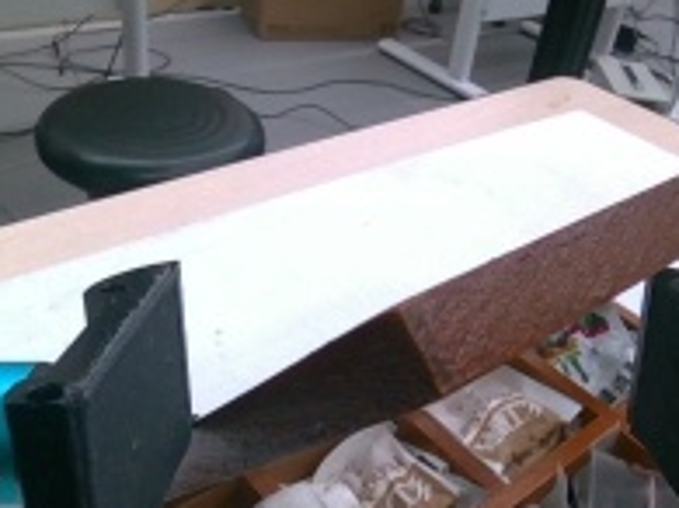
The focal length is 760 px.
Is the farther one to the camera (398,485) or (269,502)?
(398,485)

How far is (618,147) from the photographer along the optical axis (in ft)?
2.041

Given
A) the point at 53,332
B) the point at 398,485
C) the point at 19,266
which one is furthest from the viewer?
the point at 19,266

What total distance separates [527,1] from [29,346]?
2228 mm

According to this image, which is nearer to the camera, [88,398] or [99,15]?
[88,398]

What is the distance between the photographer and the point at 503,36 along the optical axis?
2825 mm

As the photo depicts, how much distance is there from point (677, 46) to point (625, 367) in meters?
2.872

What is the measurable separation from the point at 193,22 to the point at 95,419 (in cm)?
273.9

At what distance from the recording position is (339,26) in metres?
2.668

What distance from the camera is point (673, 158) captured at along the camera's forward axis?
2.017 feet

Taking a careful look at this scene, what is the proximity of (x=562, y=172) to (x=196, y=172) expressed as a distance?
54.8 cm

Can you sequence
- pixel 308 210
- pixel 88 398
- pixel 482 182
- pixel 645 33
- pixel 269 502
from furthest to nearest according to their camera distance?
pixel 645 33 > pixel 482 182 > pixel 308 210 > pixel 269 502 > pixel 88 398

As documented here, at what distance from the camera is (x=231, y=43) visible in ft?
8.307

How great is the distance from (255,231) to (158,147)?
589 mm

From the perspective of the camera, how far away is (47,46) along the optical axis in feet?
7.773

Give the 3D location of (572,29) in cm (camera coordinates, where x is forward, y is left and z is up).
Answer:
(149.7, -45.4, 43.4)

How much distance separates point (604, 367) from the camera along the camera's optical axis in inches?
12.26

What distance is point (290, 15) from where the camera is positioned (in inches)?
101.42

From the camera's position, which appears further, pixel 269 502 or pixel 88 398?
pixel 269 502

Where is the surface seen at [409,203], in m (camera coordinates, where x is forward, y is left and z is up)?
(0.505, -0.046, 0.033)

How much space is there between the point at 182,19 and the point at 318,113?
0.808 meters

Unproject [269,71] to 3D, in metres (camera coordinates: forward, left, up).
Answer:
(2.387, 0.214, 0.561)

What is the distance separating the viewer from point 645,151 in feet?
2.040
